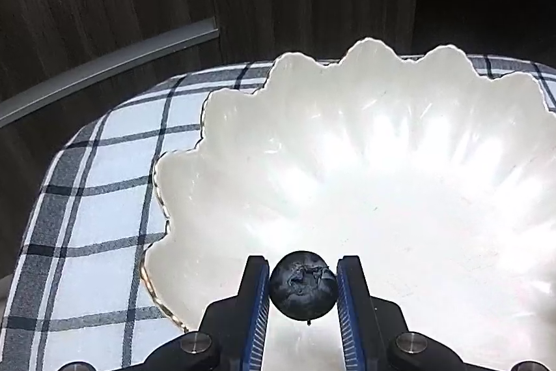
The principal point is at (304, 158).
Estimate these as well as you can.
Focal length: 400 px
in camera coordinates (x right, y down, z forward), what is the position of the blueberry? use cm.
Answer: (0.1, 3.6, 11.5)
